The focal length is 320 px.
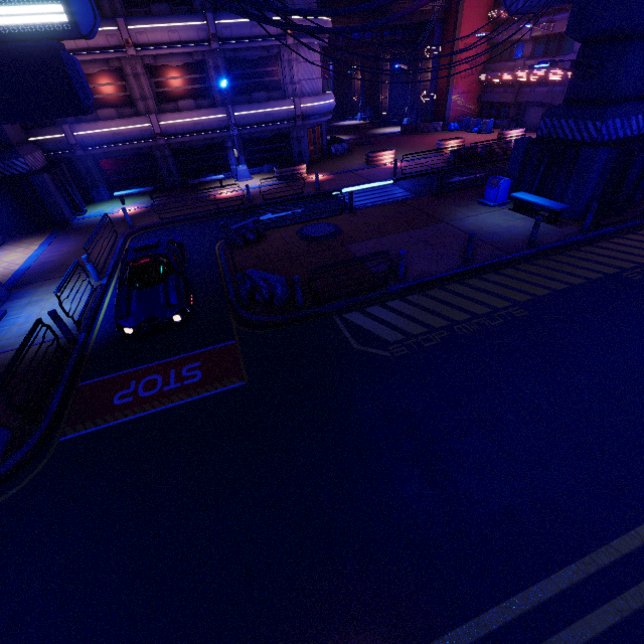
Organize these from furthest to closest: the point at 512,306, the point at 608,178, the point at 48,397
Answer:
the point at 608,178, the point at 512,306, the point at 48,397

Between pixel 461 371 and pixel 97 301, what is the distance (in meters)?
12.2

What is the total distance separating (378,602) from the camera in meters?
4.52

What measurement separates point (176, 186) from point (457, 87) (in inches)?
1175

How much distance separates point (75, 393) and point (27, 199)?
657 inches

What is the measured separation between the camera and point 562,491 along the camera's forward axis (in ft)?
17.9

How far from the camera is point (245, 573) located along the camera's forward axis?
493 centimetres

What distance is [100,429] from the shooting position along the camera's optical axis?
7.31 metres

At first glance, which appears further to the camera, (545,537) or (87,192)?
(87,192)

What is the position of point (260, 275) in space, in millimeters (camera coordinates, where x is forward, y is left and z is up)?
(10273, 1974, 1493)

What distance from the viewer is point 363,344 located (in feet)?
29.0

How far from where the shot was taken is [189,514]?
5.67 m

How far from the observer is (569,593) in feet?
14.5

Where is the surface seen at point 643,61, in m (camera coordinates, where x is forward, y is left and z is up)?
(11.64, -11.62, 9.40)

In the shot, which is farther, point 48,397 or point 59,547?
point 48,397

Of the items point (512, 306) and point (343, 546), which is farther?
point (512, 306)

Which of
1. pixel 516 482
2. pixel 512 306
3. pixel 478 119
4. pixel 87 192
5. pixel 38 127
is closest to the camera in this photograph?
pixel 516 482

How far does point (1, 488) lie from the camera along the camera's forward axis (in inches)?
251

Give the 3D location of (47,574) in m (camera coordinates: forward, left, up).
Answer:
(5.13, 4.37, -4.02)

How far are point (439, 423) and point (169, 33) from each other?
2557cm

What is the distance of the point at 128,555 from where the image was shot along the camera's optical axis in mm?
5242

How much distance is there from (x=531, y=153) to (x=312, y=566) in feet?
58.8

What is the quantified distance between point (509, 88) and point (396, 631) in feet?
137
